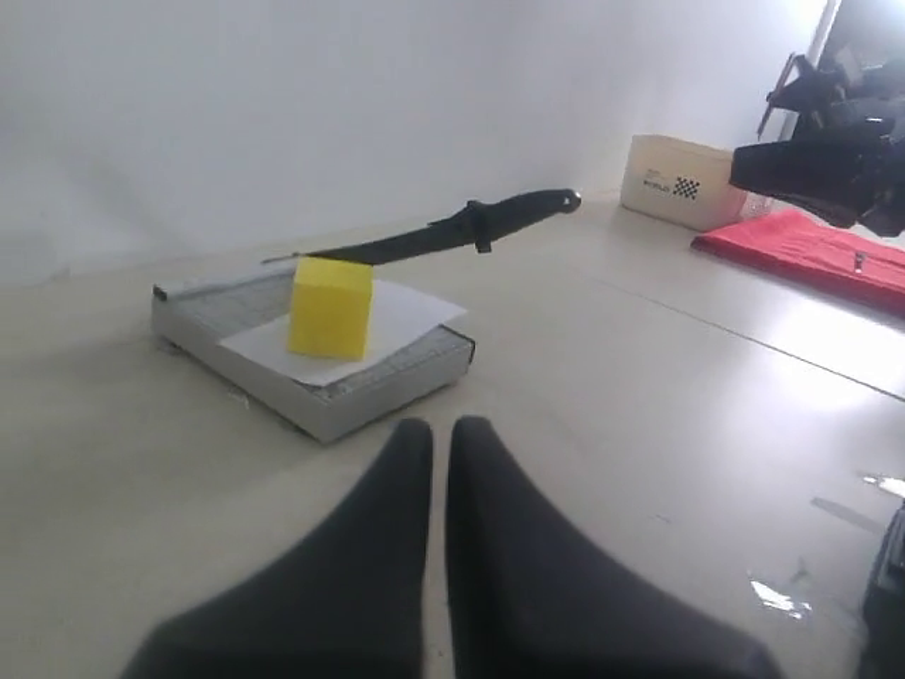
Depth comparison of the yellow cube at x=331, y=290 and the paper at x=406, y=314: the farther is the paper.
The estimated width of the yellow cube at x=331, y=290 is 6.1 cm.
